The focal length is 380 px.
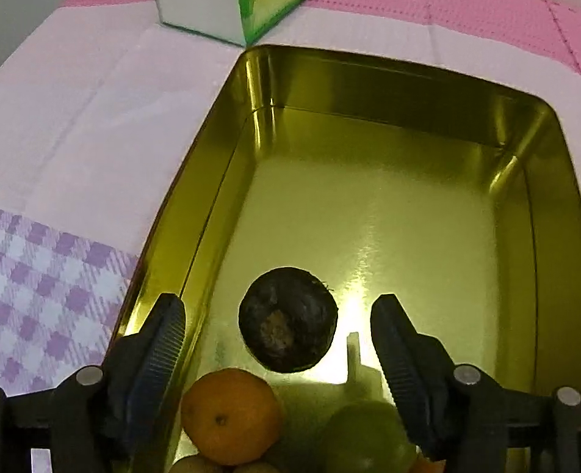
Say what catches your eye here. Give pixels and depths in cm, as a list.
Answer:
- dark round wrinkled fruit [288, 318]: 13.7 cm
- gold metal tin [580, 242]: 12.9 cm

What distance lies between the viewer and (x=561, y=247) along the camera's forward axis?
14.6cm

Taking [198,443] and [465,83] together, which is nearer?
[198,443]

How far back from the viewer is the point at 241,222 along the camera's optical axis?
0.188 metres

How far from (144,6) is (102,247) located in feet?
0.863

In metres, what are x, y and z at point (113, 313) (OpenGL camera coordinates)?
(-0.086, -0.039, -0.169)

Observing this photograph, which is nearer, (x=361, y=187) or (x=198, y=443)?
(x=198, y=443)

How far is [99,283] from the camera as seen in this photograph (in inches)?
6.86

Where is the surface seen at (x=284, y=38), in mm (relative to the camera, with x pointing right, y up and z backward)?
(-4, 153, -263)

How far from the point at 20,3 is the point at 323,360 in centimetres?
78.5

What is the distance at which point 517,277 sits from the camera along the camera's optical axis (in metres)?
0.169

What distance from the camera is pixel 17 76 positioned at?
264 millimetres

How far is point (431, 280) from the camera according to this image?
6.76 inches

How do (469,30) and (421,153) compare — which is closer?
(421,153)

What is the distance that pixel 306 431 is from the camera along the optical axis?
0.144 m

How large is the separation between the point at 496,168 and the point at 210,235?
168 millimetres

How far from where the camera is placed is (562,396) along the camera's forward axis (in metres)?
0.066

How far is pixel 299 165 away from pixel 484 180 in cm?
10.8
